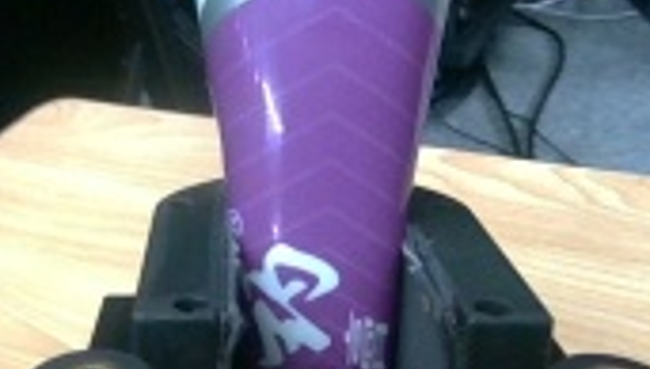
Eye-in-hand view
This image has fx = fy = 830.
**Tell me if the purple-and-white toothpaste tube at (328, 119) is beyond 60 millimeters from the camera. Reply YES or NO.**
YES

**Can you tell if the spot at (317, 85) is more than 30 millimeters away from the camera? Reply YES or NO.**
YES

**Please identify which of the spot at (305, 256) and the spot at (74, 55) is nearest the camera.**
The spot at (305, 256), I think.

